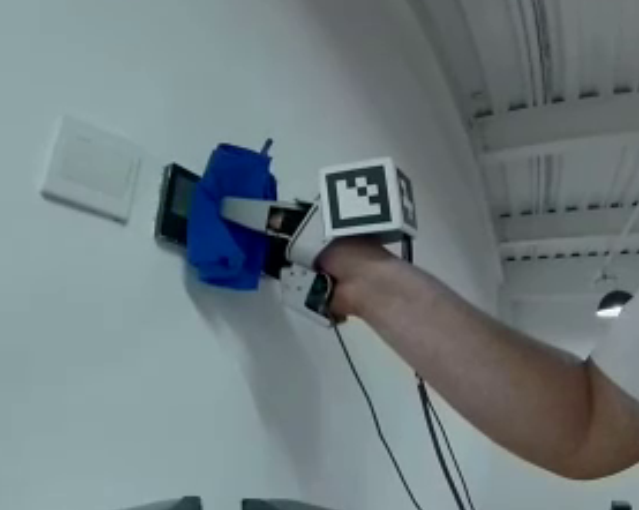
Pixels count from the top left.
The surface at (14, 215) or the surface at (194, 148): which one is nearer the camera?
the surface at (14, 215)
How far away from the viewer does the surface at (388, 227) sit? No need to be exact.
31 cm
how far away is the surface at (215, 381) from the camera in this shot
No need to be exact.
37 cm
Which one is less deep in the scene, the surface at (171, 158) or the surface at (485, 162)?
the surface at (171, 158)
the depth at the surface at (522, 176)? No need to be exact.
331 cm
